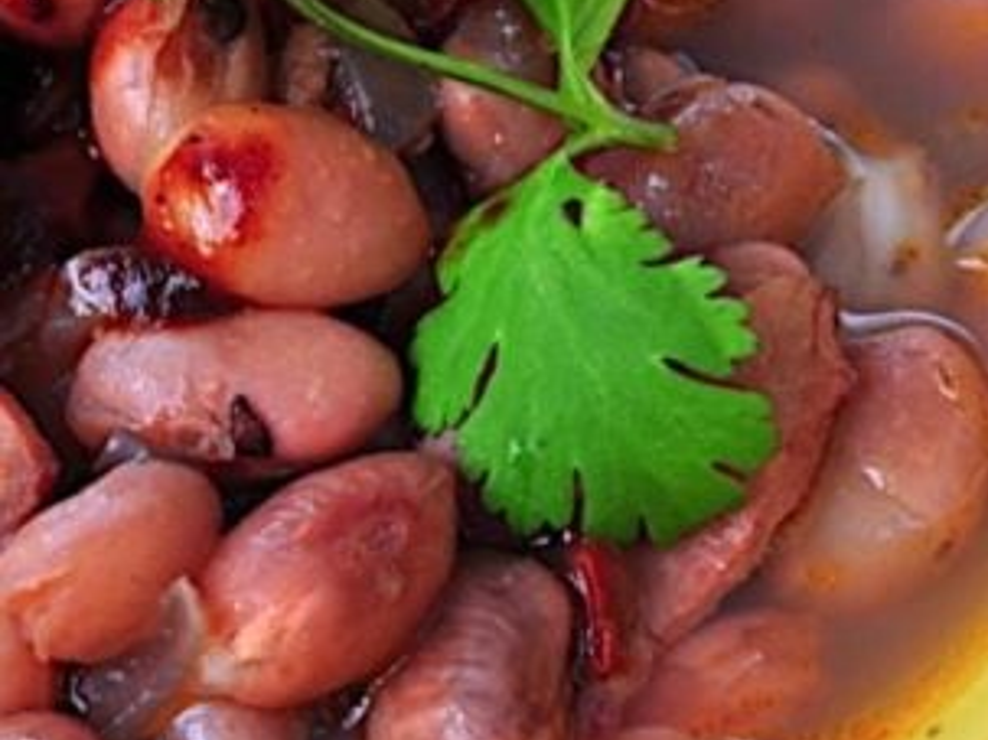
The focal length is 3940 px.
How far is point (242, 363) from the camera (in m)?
0.18
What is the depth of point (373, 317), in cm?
18.7
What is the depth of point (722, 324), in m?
0.18
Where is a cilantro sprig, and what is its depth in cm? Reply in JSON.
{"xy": [555, 249], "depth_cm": 17.8}
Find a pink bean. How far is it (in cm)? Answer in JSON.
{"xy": [239, 389], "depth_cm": 17.9}
